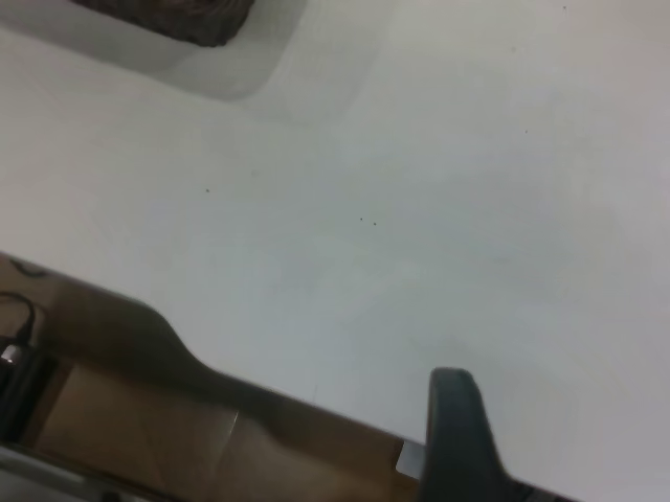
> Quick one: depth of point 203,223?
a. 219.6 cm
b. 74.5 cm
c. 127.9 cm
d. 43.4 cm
d
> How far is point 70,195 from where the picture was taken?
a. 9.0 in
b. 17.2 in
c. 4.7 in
b
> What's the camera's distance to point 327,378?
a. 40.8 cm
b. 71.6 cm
a
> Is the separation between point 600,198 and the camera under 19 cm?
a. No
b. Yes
a
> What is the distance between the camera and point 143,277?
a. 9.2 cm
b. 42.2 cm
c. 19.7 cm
b
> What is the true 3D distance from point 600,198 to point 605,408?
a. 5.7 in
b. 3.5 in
a
